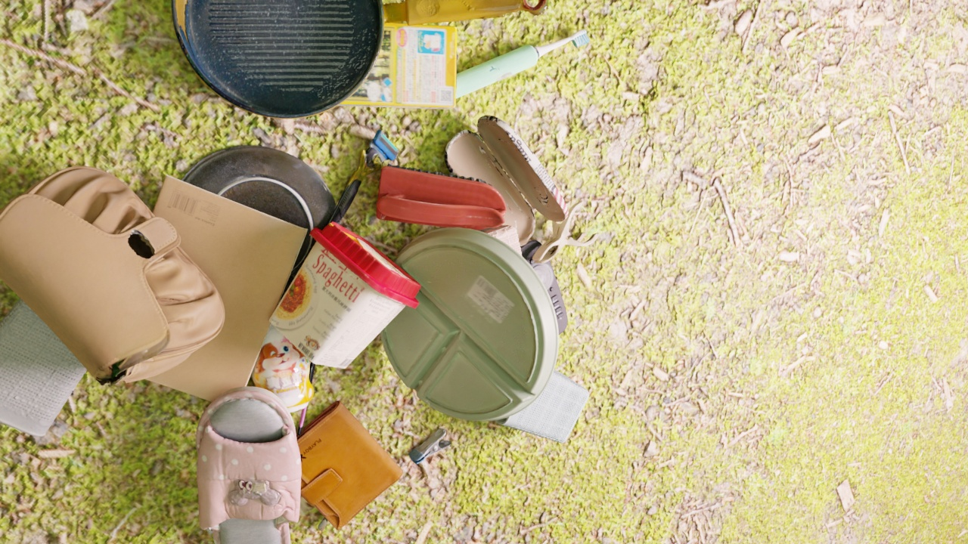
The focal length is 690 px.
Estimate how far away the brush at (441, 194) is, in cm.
78.0
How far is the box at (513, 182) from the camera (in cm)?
82.5
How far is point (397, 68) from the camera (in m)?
0.733
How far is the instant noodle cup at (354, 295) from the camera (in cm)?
73.6
